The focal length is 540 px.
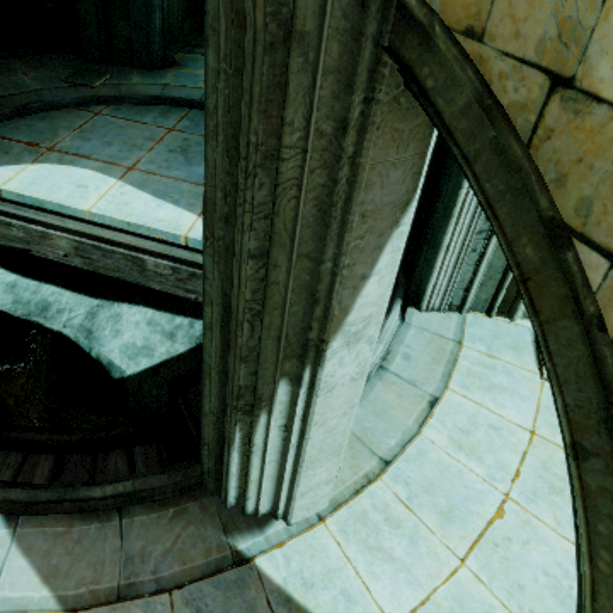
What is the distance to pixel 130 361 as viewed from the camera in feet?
28.8

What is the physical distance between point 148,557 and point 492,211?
4.20 meters

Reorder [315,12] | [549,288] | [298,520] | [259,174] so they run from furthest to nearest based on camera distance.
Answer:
[298,520] → [259,174] → [315,12] → [549,288]

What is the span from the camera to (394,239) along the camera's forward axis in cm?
311

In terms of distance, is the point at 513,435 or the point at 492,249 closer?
the point at 513,435

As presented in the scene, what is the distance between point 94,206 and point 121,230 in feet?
1.99

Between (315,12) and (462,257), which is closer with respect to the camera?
(315,12)

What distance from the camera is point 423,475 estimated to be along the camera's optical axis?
5.72 meters

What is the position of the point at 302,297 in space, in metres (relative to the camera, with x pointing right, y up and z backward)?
(-0.03, 0.08, -3.33)

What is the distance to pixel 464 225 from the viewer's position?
633 centimetres

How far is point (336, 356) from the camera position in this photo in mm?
3643

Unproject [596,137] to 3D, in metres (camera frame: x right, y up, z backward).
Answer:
(0.83, 0.50, -1.57)

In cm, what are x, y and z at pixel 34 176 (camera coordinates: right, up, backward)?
(-451, 217, -846)

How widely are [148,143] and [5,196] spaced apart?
8.75ft

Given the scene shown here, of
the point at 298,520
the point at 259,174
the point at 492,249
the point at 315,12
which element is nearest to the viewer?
the point at 315,12

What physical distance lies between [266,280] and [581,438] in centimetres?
175

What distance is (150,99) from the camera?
10.7m

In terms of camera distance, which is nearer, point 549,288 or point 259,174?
point 549,288

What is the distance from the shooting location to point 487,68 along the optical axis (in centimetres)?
178

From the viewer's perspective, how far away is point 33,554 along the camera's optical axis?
4.72m

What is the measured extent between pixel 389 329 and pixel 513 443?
1754 millimetres

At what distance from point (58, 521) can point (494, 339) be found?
5175mm

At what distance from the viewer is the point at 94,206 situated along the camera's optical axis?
26.5 ft
